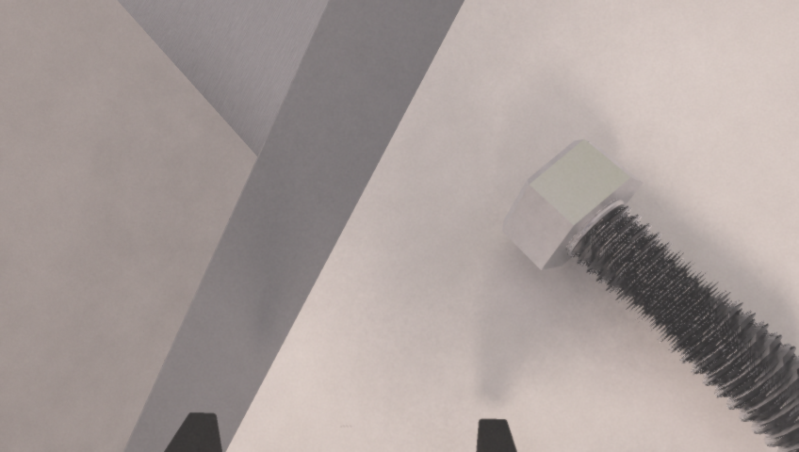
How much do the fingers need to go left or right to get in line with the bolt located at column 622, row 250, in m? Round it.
0.07 to the right

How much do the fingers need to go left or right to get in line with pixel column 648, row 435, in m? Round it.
0.07 to the right

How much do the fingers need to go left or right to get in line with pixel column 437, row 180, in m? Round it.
0.02 to the right

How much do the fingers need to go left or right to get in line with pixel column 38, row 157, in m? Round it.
0.26 to the left

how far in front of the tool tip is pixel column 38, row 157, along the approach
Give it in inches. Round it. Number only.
10

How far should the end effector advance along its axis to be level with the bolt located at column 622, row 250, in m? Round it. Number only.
0.02

